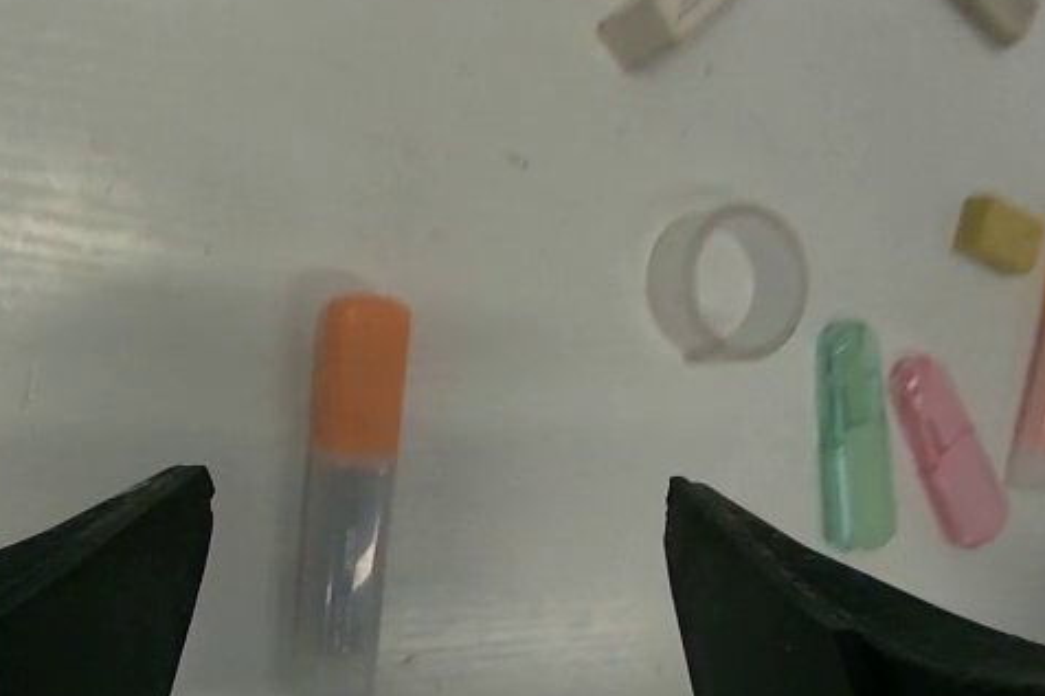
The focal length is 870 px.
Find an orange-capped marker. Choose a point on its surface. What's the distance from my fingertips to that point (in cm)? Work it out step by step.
Where the fingertips would meet: pixel (432, 493), depth ≈ 14.9 cm
Orange-capped marker: pixel (354, 523), depth ≈ 24.8 cm
Forward = object depth − fingertip depth = 24.8 − 14.9 = 9.9 cm
Right of the fingertips ≈ -2.6 cm
Down from the fingertips ≈ 2.0 cm
Distance = √(forward² + right² + down²) = √(9.9² + (-2.6)² + 2.0²) = 10.4 cm
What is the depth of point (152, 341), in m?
0.223
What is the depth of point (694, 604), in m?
0.127
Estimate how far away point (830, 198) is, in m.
0.306
